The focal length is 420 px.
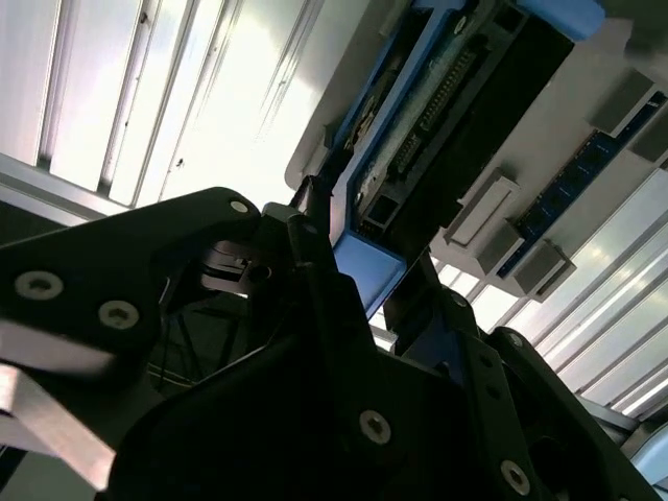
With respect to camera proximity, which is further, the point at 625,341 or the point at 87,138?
the point at 625,341

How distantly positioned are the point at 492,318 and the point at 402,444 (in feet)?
0.995

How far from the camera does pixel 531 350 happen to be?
114mm

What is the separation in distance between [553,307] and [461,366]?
286 mm

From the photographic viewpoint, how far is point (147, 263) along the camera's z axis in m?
0.076

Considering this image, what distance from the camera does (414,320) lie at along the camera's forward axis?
0.410 feet

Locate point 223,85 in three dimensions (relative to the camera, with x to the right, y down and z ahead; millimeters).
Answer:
(-65, -98, 247)

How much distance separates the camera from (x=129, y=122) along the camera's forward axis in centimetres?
25.9

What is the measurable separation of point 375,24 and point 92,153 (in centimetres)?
19.5

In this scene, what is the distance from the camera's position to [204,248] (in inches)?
3.66

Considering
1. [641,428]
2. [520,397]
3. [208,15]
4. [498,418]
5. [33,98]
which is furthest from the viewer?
[641,428]

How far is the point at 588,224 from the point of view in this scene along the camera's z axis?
0.287 m

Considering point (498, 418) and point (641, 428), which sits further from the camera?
point (641, 428)

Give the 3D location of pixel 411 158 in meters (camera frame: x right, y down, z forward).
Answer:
(0.021, -0.024, 0.111)

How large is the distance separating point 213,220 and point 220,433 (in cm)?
4.9

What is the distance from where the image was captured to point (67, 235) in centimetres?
7.3

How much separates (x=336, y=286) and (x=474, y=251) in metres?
0.224

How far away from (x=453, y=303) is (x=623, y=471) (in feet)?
0.172

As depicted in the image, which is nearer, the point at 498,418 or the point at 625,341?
the point at 498,418

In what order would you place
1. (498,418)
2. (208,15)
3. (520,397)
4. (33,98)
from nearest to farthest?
(498,418)
(520,397)
(208,15)
(33,98)

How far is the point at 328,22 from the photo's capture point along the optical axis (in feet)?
0.751

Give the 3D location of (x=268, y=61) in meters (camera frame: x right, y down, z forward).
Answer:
(-0.037, -0.109, 0.240)

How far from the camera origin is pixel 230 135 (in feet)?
0.863
